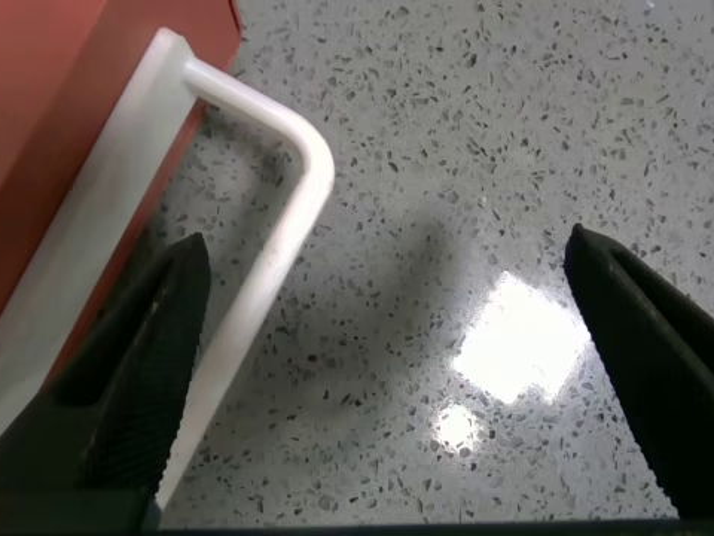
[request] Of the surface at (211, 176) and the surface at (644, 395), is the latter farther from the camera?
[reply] no
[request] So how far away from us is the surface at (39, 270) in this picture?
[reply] About 4.4 in.
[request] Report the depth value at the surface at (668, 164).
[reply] The depth is 7.2 in.
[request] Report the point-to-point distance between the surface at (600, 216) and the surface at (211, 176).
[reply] 5.7 in or so.
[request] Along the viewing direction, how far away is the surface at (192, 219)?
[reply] About 6.7 in.
